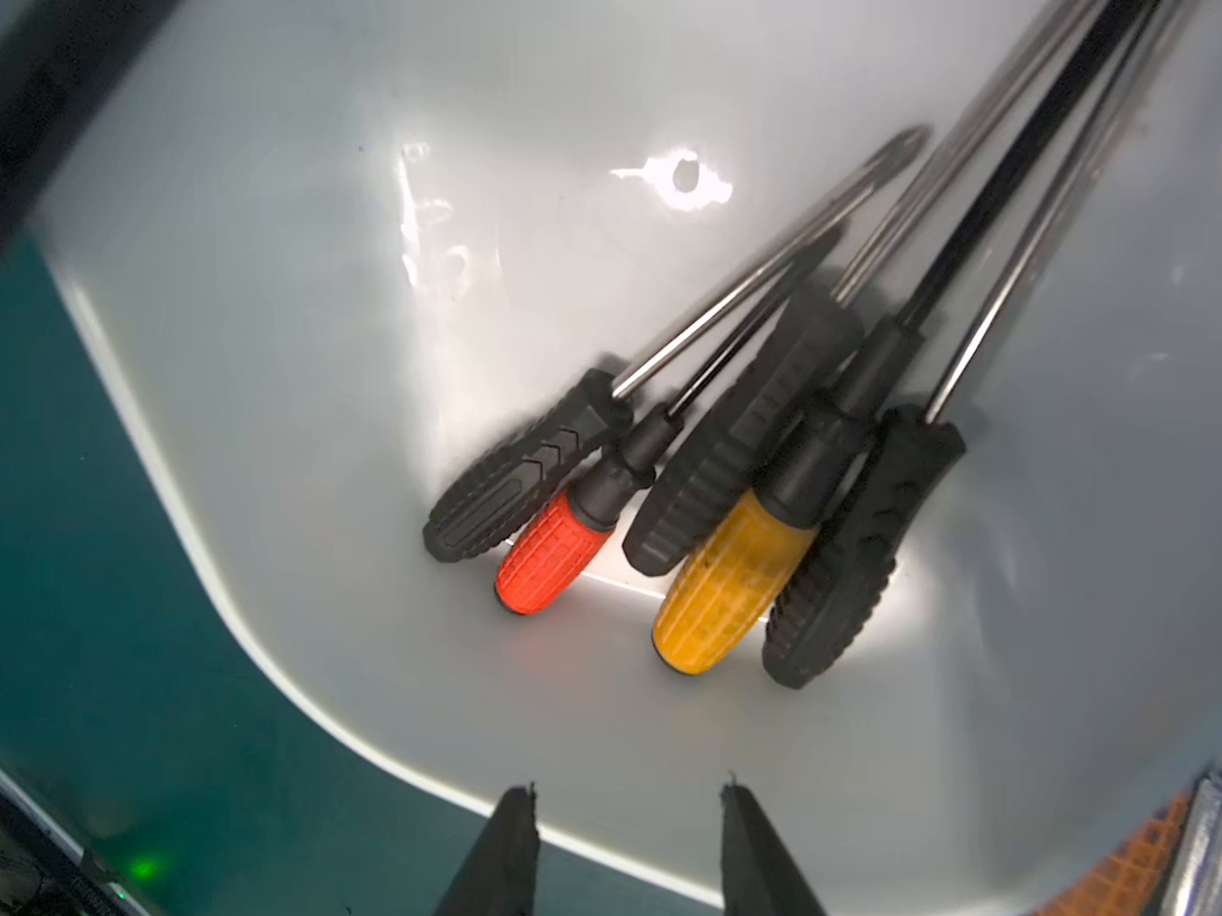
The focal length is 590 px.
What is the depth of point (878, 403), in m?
0.123
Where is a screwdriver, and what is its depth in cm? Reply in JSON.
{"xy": [512, 479], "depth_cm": 14.8}
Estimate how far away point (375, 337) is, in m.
0.146
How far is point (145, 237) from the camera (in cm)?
9.4
